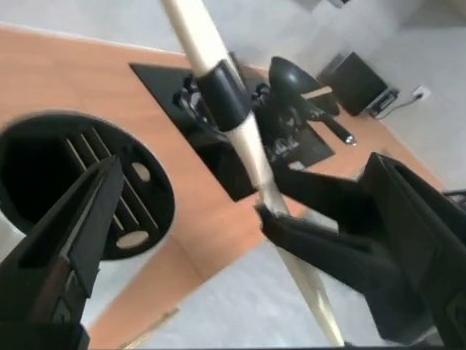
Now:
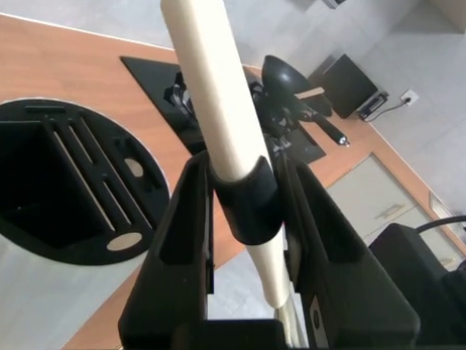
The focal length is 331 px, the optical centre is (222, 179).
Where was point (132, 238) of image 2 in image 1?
[139, 236]
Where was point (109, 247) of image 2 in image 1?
[118, 244]
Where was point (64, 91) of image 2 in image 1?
[76, 99]
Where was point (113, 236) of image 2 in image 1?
[121, 235]
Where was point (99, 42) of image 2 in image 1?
[109, 50]
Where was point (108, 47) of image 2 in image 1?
[118, 55]
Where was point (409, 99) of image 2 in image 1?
[420, 95]
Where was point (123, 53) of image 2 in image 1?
[132, 60]
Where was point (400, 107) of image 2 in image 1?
[412, 103]
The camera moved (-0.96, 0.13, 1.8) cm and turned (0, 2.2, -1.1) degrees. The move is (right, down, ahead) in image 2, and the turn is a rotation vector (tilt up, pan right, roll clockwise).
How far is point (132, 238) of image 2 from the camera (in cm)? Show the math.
Same point in image 1: (139, 236)
Lens distortion: small
With the camera's turn undone = (139, 236) rotated by (0, -2.2, 1.1) degrees = (124, 235)
Shift in x = 124 - 132 = -8 px, too small to triangulate
Estimated depth ≈ 20.4 cm
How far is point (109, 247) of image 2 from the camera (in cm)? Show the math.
Same point in image 1: (118, 244)
Lens distortion: small
With the camera's turn undone = (118, 244) rotated by (0, -2.2, 1.1) degrees = (103, 243)
Shift in x = 103 - 109 = -6 px, too small to triangulate
Estimated depth ≈ 19.1 cm
